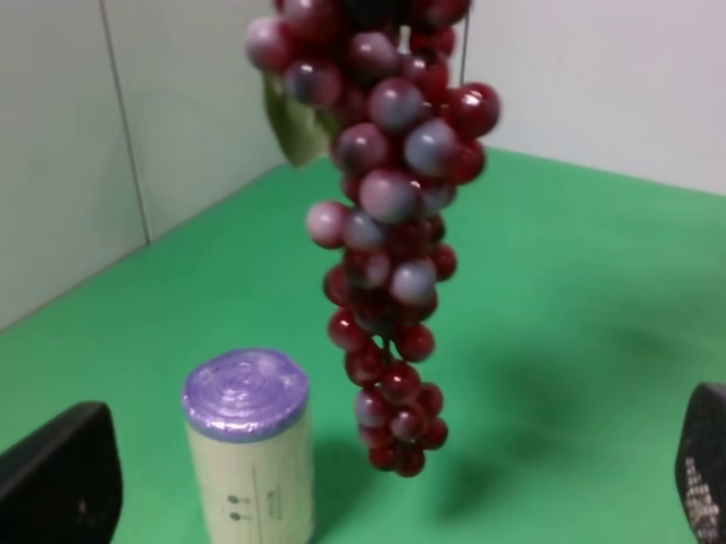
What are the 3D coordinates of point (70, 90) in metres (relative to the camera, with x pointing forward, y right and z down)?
(0.547, -0.229, -0.140)

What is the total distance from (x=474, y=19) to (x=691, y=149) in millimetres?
288

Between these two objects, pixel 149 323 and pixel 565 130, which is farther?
pixel 565 130

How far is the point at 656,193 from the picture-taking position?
0.734 metres

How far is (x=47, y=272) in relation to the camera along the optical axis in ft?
1.871

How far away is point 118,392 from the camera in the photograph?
491 millimetres

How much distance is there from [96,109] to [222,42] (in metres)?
0.171

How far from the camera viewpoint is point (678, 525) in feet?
1.344

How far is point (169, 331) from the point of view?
542mm

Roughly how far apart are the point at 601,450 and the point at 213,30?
513 millimetres

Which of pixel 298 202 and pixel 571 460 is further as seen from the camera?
pixel 298 202

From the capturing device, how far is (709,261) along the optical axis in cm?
64.6

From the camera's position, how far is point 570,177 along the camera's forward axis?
757mm

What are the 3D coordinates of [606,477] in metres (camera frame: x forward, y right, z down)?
(0.440, 0.154, 0.132)

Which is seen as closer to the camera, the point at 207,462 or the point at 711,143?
the point at 207,462

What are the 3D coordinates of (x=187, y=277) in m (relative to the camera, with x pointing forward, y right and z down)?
(0.600, -0.151, 0.008)

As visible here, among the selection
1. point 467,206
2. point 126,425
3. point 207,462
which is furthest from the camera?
point 467,206

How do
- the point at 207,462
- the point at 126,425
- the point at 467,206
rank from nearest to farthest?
the point at 207,462 < the point at 126,425 < the point at 467,206

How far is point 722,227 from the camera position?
0.697 m

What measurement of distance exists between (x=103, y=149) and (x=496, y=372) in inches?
14.72

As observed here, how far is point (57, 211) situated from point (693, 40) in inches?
25.00

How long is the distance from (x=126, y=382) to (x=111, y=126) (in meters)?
0.229

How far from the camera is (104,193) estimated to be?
23.76 inches
